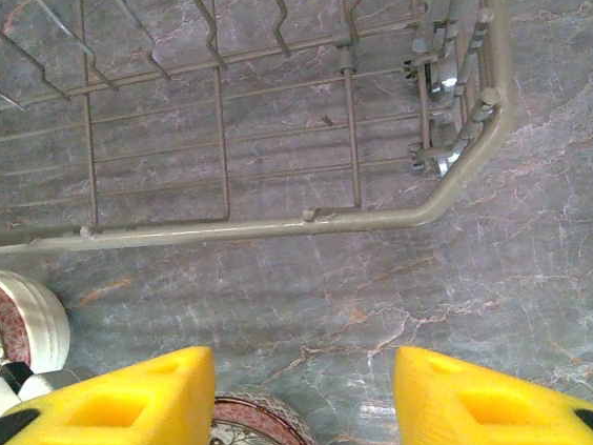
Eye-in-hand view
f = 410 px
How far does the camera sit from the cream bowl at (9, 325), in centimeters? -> 28.0 centimeters
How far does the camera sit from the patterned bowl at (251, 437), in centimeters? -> 21.7 centimeters
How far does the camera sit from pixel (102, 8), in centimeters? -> 34.0 centimeters
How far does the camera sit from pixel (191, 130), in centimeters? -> 31.9 centimeters
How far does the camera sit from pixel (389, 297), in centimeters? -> 28.0 centimeters
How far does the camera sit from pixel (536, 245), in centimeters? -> 25.4 centimeters
